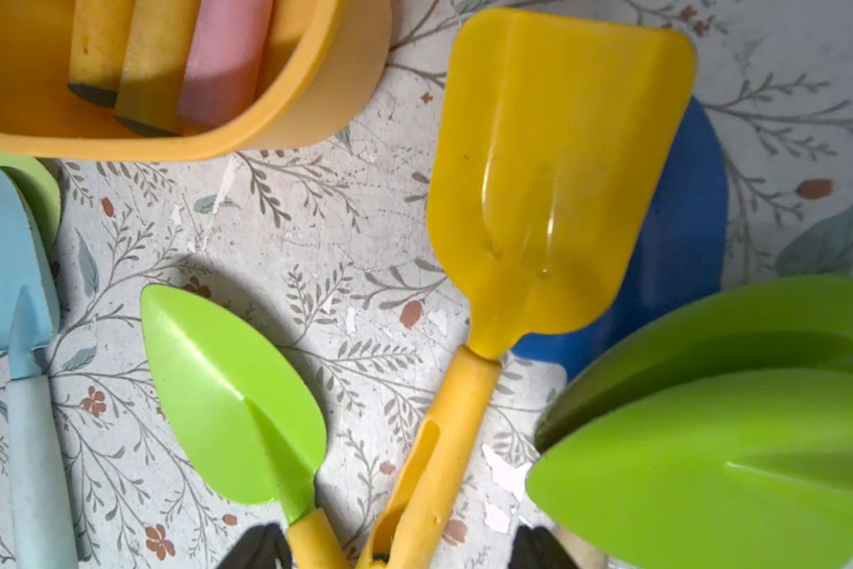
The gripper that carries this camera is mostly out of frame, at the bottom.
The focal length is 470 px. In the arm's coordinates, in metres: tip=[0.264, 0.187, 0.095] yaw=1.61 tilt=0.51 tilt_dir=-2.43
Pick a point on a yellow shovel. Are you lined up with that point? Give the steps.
Yellow shovel: pixel (564, 94)
Spot straight below the gripper: (473, 423)
Gap right in the picture ≈ 0.028 m
Gap up in the picture ≈ 0.099 m
Picture right, in the arm's axes = (cos(yaw), sin(yaw)) = (cos(1.61), sin(1.61)) = (-0.039, 0.999)
Picture up, in the arm's axes = (-sin(yaw), cos(yaw)) = (-0.999, -0.039)
Move = gap right · picture right + gap up · picture up = 0.028 · (-0.039, 0.999) + 0.099 · (-0.999, -0.039) = (-0.100, 0.024) m
Goal = tip + move = (0.264, 0.187) + (-0.100, 0.024) = (0.164, 0.211) m
Distance to move = √((-0.100)² + 0.024²) = 0.103 m
Lined up (within 0.02 m)? 0.103 ≥ 0.02, so no
